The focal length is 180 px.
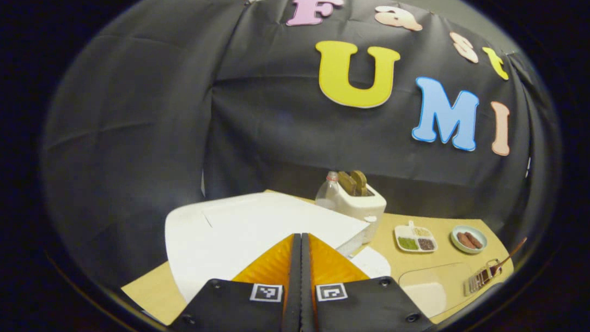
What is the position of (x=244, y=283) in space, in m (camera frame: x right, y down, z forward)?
(-0.027, 0.070, 0.069)

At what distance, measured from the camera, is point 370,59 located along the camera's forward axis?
553mm

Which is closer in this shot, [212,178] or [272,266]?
[272,266]

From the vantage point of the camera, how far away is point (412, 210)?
63.5 cm

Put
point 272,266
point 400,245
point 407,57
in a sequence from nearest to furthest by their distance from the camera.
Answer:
point 272,266
point 400,245
point 407,57

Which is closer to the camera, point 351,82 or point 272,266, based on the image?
point 272,266

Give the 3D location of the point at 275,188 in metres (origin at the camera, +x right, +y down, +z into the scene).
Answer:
(-0.095, 0.126, 0.833)

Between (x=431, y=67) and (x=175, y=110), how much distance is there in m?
1.160

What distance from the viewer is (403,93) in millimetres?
547

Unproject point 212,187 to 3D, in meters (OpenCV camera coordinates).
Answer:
(-0.483, 0.143, 0.929)

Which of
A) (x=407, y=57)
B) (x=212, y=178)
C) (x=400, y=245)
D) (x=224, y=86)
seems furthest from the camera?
(x=212, y=178)

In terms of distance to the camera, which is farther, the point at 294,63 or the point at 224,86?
the point at 224,86

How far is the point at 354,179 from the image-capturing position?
536 millimetres

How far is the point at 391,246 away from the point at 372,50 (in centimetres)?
85.4

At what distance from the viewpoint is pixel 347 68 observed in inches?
23.04

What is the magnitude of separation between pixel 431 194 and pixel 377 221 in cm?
38.6

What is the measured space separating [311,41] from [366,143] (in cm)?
58.2

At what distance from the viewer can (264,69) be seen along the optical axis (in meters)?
0.694

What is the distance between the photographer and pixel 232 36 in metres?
0.687

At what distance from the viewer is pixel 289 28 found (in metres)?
0.609

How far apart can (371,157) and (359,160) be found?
0.053m

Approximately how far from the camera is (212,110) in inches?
32.19

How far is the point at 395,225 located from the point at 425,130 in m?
0.452
